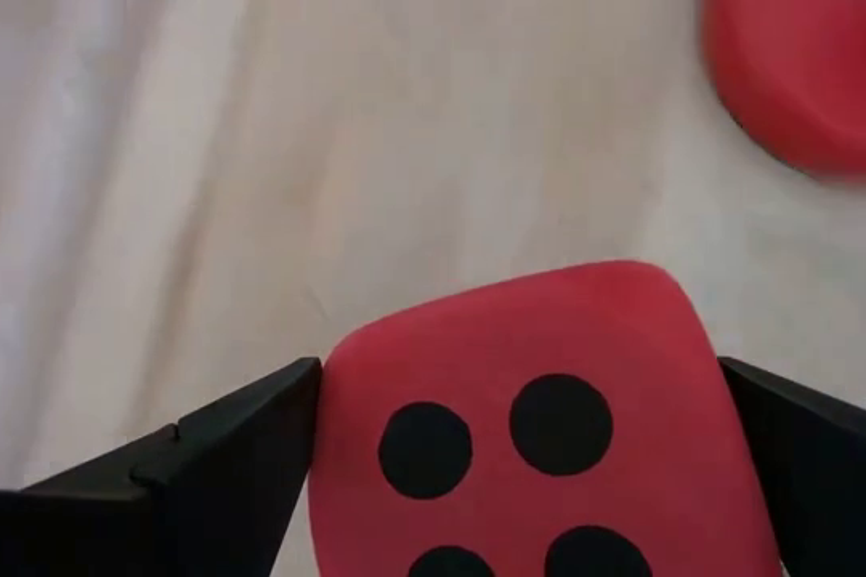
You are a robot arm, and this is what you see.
Operator: How big is the gap between the gripper tips and the red die at pixel 533,451 in cm? A rough figure will do. Number only.
Robot: 3
